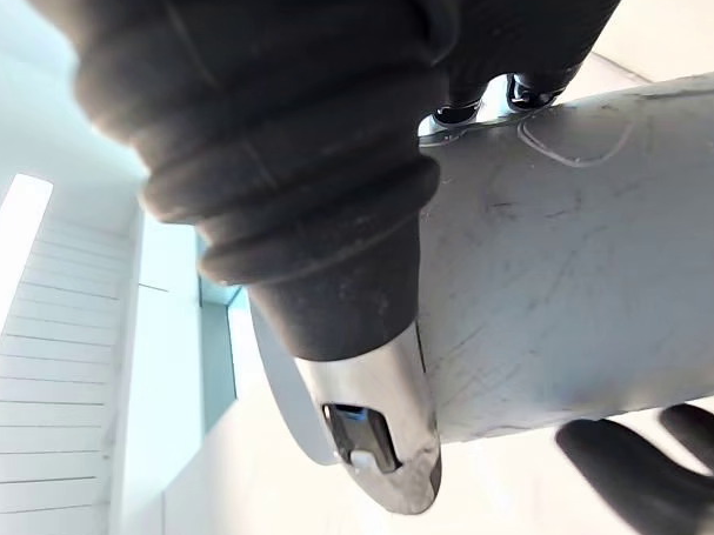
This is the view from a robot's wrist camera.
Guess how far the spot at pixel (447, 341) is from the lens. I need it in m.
0.091 m
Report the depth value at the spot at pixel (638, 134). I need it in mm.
98 mm
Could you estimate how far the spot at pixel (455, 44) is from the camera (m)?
0.065 m
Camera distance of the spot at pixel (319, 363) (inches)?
2.9 in
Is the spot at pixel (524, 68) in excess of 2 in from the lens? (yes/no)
Yes
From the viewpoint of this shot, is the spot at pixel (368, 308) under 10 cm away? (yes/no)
Yes
